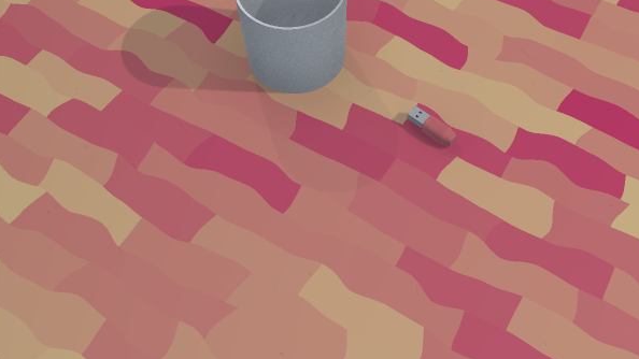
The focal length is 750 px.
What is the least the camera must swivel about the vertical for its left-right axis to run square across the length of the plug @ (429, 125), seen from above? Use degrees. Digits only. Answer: 46
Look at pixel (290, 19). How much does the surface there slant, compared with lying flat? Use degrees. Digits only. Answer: 1
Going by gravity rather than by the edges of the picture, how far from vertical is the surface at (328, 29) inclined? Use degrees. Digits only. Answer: 1
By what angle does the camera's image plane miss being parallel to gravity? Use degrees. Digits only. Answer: 62
